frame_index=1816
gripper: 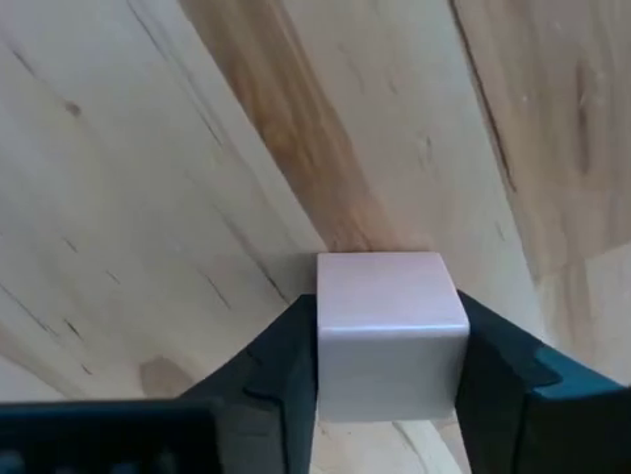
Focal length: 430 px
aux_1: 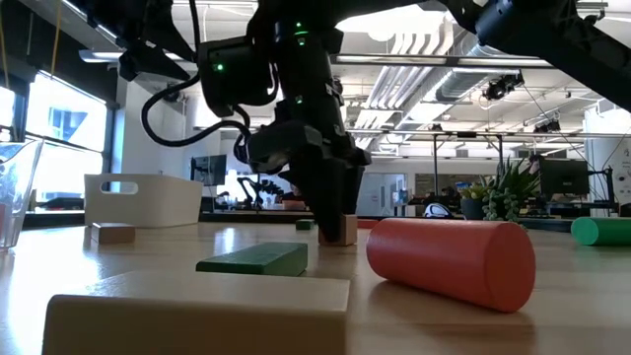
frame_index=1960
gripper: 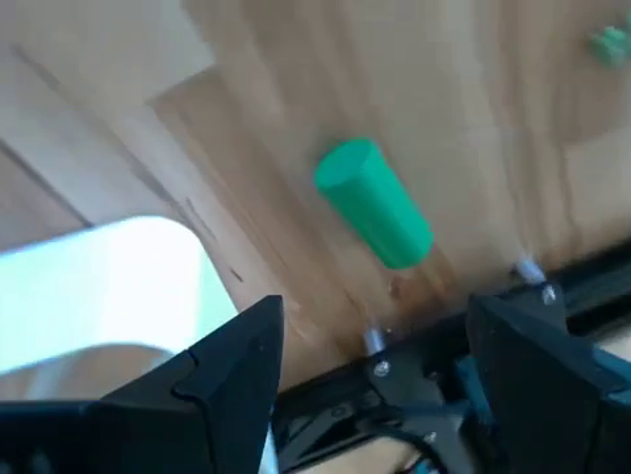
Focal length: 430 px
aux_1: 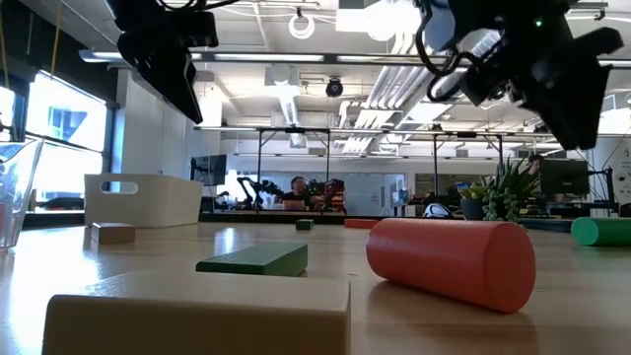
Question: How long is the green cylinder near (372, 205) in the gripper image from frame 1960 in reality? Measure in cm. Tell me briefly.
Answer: About 7.0 cm, I think.

